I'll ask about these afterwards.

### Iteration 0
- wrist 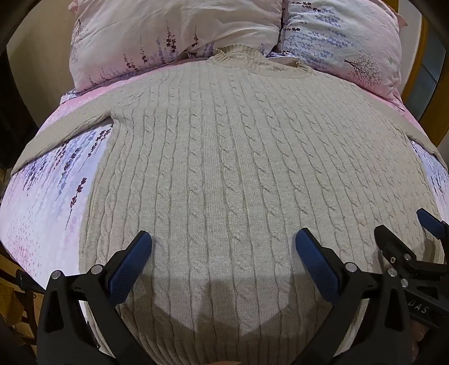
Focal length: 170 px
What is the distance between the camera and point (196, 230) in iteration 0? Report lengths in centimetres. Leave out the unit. 11.3
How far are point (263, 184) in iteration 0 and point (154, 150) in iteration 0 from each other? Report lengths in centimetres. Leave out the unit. 10.2

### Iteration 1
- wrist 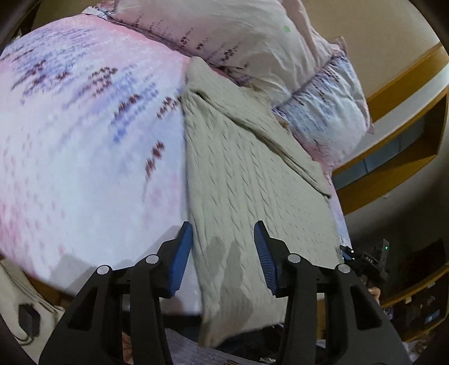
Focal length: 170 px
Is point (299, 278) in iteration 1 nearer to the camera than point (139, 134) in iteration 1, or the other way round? point (299, 278) in iteration 1
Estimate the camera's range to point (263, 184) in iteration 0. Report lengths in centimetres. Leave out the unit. 13.0
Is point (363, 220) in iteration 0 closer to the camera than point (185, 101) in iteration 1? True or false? true
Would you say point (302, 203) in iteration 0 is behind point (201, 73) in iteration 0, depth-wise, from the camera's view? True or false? false
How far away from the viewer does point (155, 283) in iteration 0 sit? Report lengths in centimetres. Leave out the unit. 9.3
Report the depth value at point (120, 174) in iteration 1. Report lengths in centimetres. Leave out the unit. 10.7
